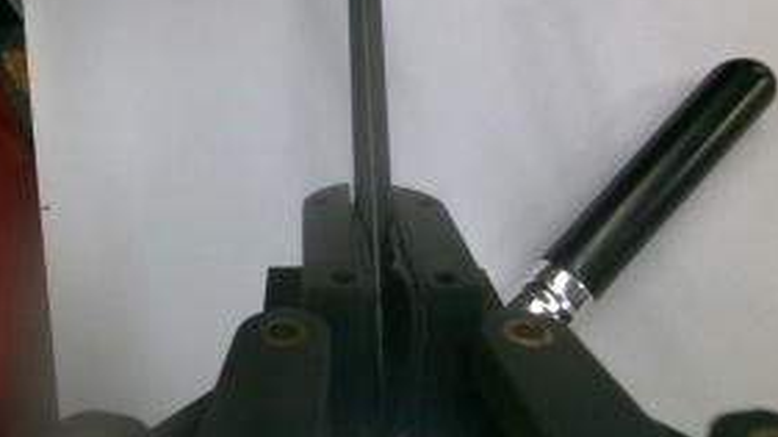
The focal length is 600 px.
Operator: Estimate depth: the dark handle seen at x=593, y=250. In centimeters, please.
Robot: 14.8
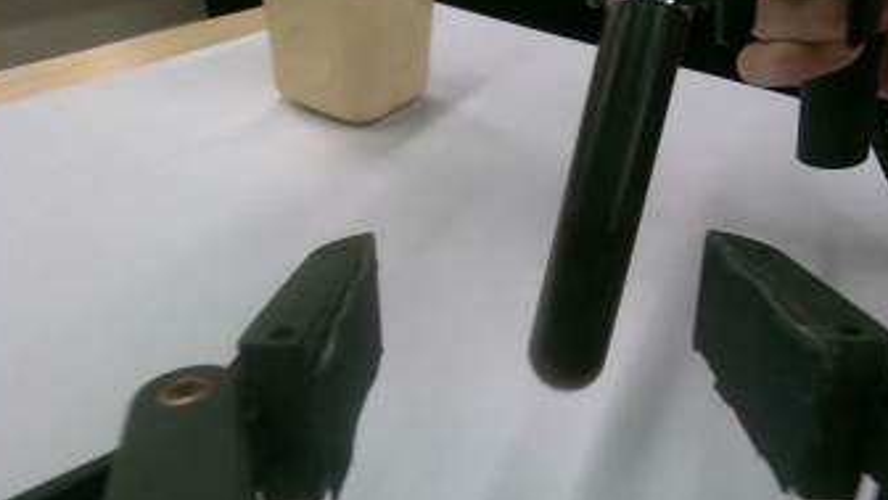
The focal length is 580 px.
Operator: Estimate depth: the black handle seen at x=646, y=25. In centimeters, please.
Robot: 10.4
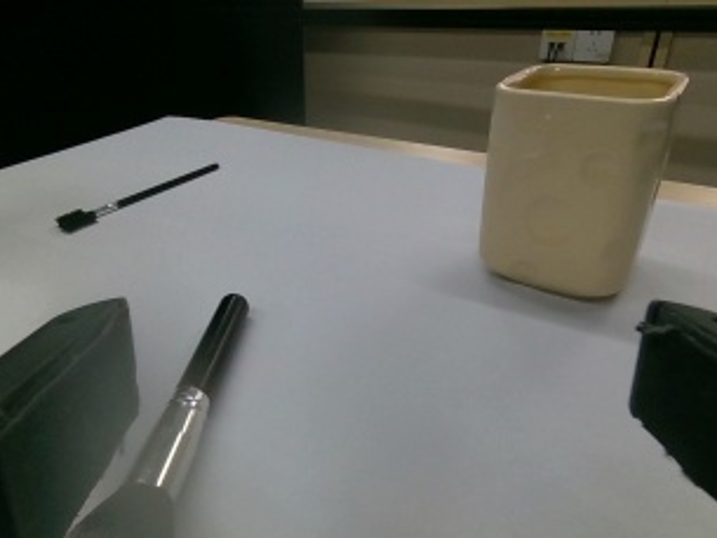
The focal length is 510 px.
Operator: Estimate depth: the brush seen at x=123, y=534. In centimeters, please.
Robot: 16.2
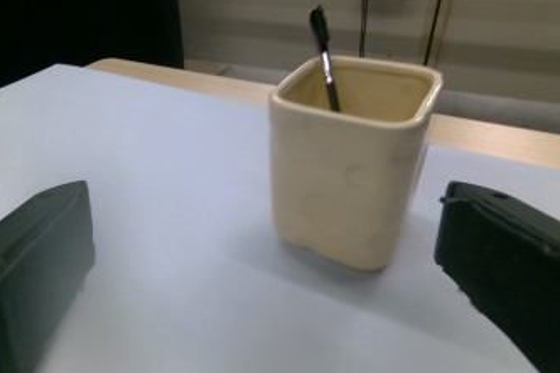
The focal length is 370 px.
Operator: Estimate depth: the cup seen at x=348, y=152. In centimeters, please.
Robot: 18.3
